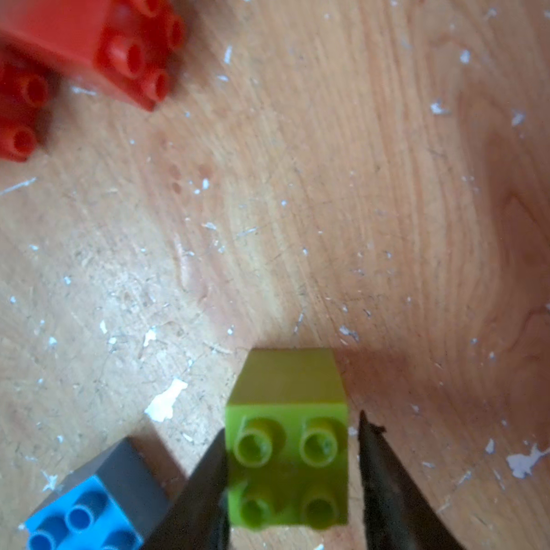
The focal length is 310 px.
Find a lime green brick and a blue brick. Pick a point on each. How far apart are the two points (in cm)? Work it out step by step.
Lime green brick: at (285, 407), depth: about 7.6 cm
Blue brick: at (105, 508), depth: about 10.5 cm
Difference in the image plane: about 7.6 cm
Depth difference = 10.5 - 7.6 = 2.9 cm
Straight-line distance = sqrt(difference in the image plane^2 + depth difference^2) = sqrt(7.6^2 + 2.9^2) = 8.1 cm
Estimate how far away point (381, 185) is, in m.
0.111
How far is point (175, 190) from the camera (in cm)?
11.3
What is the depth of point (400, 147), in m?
0.110
